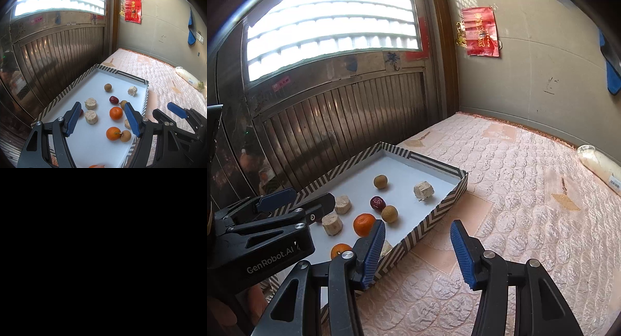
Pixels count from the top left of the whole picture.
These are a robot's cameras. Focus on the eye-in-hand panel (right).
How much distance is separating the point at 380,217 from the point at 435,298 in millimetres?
142

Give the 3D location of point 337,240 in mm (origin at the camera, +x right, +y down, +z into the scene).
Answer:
(-114, 85, 205)

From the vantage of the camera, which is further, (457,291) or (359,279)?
(457,291)

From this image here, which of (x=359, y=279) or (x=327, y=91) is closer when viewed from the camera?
(x=359, y=279)

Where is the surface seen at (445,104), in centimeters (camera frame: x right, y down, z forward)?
(15.3, -38.6, 70.6)

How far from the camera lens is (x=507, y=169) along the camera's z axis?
28.8 centimetres

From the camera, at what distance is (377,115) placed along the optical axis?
47.6cm

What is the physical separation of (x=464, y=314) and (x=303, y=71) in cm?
51.8

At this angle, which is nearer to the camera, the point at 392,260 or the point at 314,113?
the point at 392,260

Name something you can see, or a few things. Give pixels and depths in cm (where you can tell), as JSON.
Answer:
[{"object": "quilted mattress", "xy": [504, 197], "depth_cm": 23.7}, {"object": "red paper hanging", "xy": [481, 31]}]

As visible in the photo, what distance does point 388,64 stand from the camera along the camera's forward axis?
40.7cm

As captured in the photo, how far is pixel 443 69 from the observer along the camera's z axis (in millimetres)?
591

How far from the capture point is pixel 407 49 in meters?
0.44

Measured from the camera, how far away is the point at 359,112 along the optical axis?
1.375 feet

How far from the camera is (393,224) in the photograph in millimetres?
222

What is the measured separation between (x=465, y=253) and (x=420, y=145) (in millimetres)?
354

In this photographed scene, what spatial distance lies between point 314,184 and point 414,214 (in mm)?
207

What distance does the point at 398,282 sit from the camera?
6.19 inches
